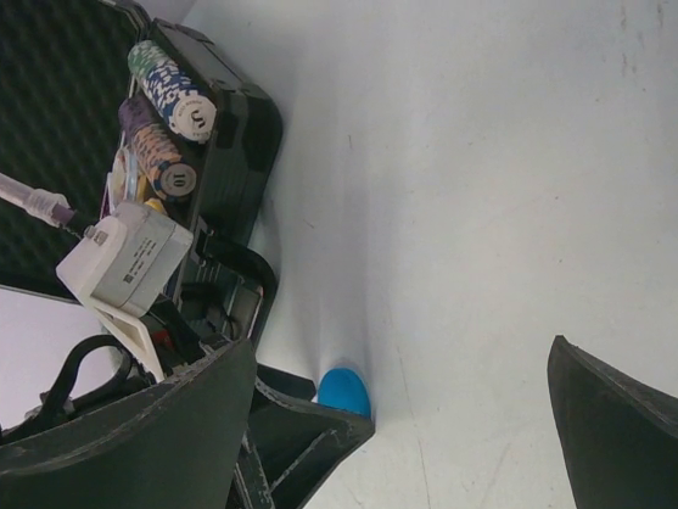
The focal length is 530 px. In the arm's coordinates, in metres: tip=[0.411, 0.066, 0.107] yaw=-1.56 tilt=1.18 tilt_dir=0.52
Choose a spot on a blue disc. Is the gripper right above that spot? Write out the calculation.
Blue disc: pixel (341, 390)
Where the gripper would land: (580, 342)
Offset right in the picture ≈ -0.157 m
Offset up in the picture ≈ -0.035 m
Picture right, in the arm's axes = (cos(yaw), sin(yaw)) = (cos(-1.56), sin(-1.56)) = (0.011, -1.000)
Picture up, in the arm's axes = (-sin(yaw), cos(yaw)) = (1.000, 0.011)
Move = offset right × picture right + offset up × picture up = -0.157 × (0.011, -1.000) + (-0.035) × (1.000, 0.011) = (-0.037, 0.157) m
Goal = tip + move = (0.411, 0.066) + (-0.037, 0.157) = (0.374, 0.223) m
Distance to move = √((-0.037)² + 0.157²) = 0.161 m
Lined up (within 0.02 m)? 0.161 ≥ 0.02, so no
